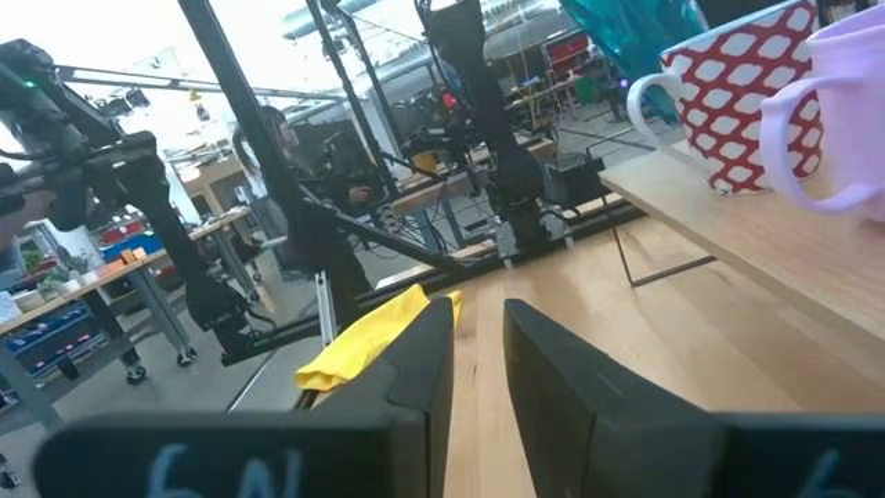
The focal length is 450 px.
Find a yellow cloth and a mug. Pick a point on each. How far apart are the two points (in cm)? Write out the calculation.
Yellow cloth: at (367, 338), depth ≈ 67.9 cm
Mug: at (733, 64), depth ≈ 26.9 cm
Gap in the image plane ≈ 38.0 cm
Depth gap = 67.9 − 26.9 = 41.0 cm
Straight-line distance = √(gap in the image plane² + depth gap²) = √(38.0² + 41.0²) = 55.9 cm
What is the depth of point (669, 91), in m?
0.305
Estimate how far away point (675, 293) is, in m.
0.497
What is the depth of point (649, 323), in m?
0.463
